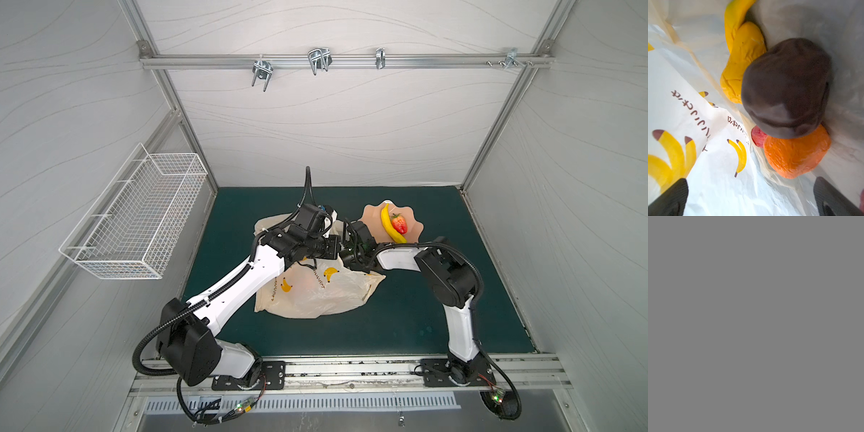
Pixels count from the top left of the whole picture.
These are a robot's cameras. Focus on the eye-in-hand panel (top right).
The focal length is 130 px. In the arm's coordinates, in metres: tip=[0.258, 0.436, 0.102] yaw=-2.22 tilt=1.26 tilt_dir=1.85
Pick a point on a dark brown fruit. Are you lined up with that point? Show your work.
Dark brown fruit: at (785, 87)
Where the gripper would land if it went straight down: (810, 145)
Error right in the picture ≈ -0.040 m
Error up in the picture ≈ 0.039 m
Picture right, in the arm's axes = (cos(yaw), sin(yaw)) = (cos(-2.22), sin(-2.22)) = (-0.605, -0.797)
Picture up, in the arm's axes = (-sin(yaw), cos(yaw)) = (0.797, -0.605)
Move = error right * picture right + error up * picture up = -0.040 * (-0.605, -0.797) + 0.039 * (0.797, -0.605) = (0.055, 0.008) m
New position = tip + move = (0.258, 0.436) + (0.055, 0.008) = (0.313, 0.444) m
Length of the move = sqrt(0.055^2 + 0.008^2) = 0.056 m
Lined up (within 0.02 m)? 0.056 >= 0.02, so no
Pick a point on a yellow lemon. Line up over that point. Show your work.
Yellow lemon: at (740, 65)
Where the gripper would land if it went straight down: (810, 145)
Error right in the picture ≈ -0.090 m
Error up in the picture ≈ -0.012 m, ignoring height (the point only appears above the landing spot because of the viewpoint)
Picture right, in the arm's axes = (cos(yaw), sin(yaw)) = (cos(-2.22), sin(-2.22)) = (-0.605, -0.797)
Picture up, in the arm's axes = (-sin(yaw), cos(yaw)) = (0.797, -0.605)
Move = error right * picture right + error up * picture up = -0.090 * (-0.605, -0.797) + (-0.012) * (0.797, -0.605) = (0.045, 0.079) m
New position = tip + move = (0.258, 0.436) + (0.045, 0.079) = (0.303, 0.515) m
Length of the move = sqrt(0.045^2 + 0.079^2) = 0.091 m
Lined up before moving (within 0.02 m)? 0.091 >= 0.02, so no
